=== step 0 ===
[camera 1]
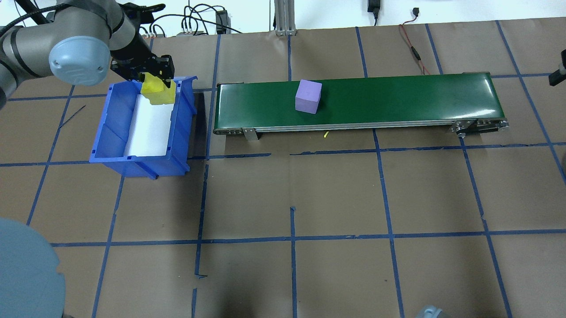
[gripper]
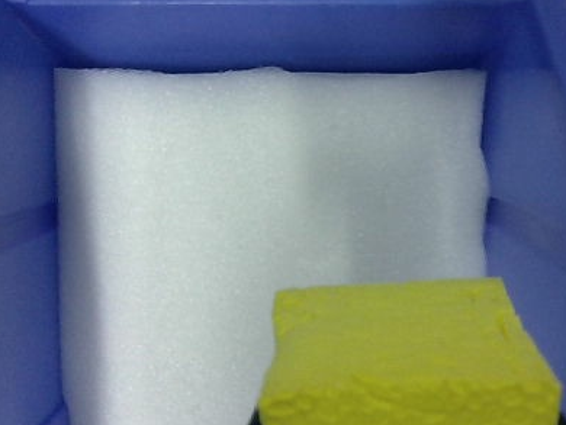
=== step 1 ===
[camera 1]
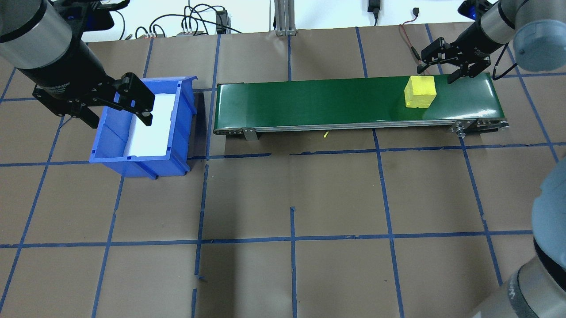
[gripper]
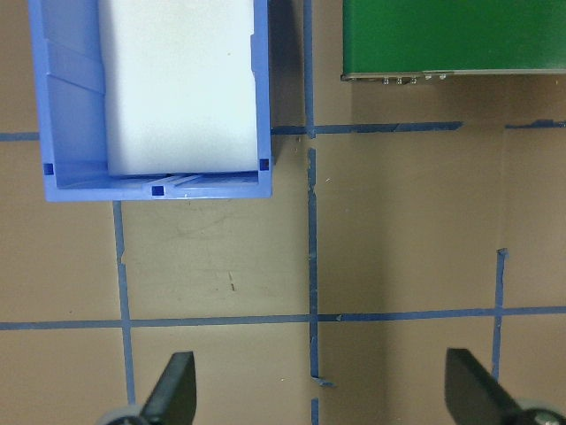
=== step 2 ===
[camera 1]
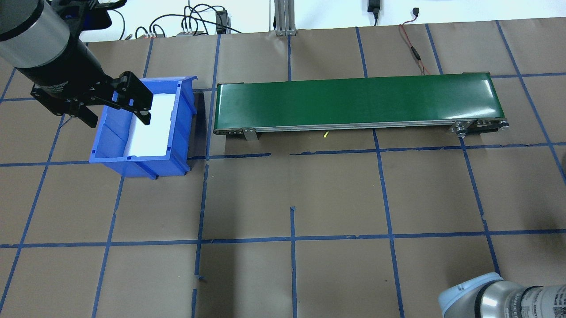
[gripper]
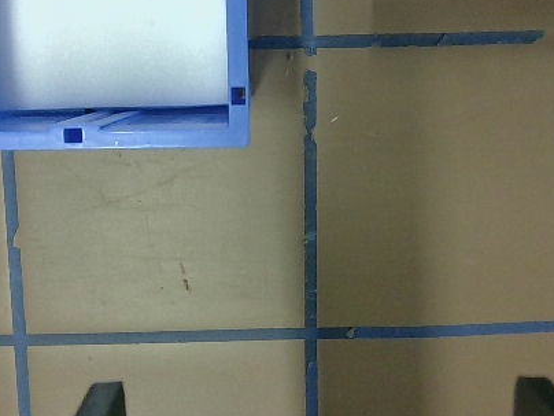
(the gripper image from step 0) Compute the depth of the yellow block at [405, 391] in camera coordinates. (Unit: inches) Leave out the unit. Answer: 4.8
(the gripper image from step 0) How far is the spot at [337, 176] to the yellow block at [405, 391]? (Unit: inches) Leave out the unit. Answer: 6.1
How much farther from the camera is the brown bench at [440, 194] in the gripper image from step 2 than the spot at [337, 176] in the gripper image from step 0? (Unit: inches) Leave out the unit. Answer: 9.7
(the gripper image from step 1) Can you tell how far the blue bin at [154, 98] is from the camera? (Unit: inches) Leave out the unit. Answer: 18.0
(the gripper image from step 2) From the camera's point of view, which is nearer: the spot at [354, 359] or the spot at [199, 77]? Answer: spot at [199, 77]
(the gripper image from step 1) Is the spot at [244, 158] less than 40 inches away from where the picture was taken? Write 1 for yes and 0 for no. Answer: 1
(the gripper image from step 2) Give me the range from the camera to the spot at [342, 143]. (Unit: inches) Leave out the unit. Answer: 19.9
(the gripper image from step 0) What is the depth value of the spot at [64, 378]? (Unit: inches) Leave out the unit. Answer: 11.4
